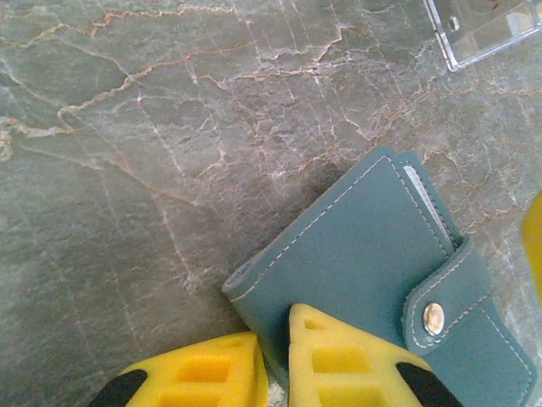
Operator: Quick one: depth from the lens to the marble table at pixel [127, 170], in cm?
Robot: About 8.3 centimetres.
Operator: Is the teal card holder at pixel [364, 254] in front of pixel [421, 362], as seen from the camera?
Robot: No.
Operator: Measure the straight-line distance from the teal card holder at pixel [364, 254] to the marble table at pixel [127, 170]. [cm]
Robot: About 7.1 centimetres.
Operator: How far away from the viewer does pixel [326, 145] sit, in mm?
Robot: About 112 millimetres.
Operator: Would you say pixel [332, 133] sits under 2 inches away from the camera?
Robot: No.
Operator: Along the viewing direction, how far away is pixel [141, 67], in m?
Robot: About 0.086 metres.
